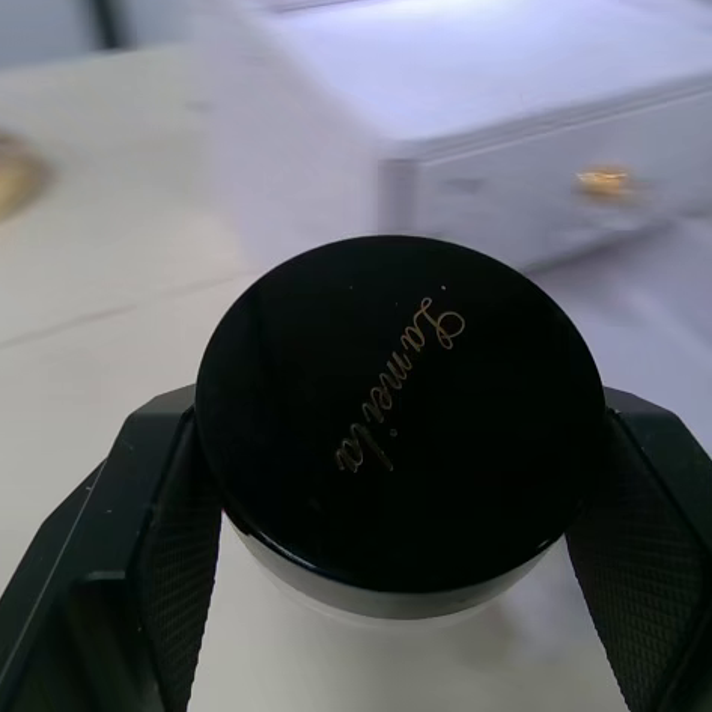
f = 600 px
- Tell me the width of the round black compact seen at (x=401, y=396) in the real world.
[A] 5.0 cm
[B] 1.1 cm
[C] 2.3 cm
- A
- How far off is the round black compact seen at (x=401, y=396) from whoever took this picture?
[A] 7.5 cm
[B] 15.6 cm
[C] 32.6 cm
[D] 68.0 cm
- A
